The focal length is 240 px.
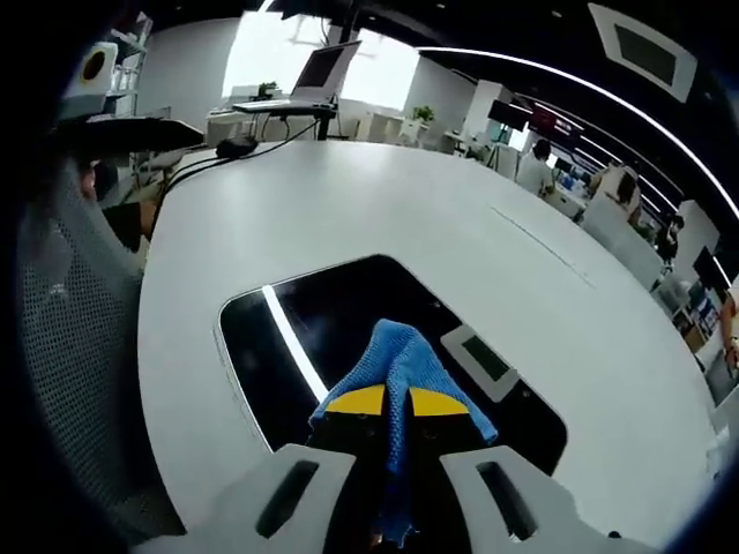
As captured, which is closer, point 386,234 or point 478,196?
point 386,234

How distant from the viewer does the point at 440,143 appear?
3450mm

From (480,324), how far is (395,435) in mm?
137

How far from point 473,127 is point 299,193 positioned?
670.8 centimetres

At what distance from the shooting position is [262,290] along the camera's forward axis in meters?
0.162

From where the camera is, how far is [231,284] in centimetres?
16.2

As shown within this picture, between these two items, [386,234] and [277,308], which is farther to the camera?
[386,234]

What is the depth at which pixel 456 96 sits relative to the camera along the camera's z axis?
15.664 feet

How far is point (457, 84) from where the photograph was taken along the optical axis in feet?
14.959

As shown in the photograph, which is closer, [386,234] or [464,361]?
[464,361]

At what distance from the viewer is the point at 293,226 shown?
240mm

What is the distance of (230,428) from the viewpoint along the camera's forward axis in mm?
90

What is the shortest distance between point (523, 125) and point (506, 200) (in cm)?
362.6

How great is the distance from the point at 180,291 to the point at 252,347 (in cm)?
8.8

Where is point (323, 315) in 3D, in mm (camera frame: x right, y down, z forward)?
(-41, 25, 160)

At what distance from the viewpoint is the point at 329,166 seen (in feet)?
1.383

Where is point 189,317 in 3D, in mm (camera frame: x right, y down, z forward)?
(-137, 27, 129)
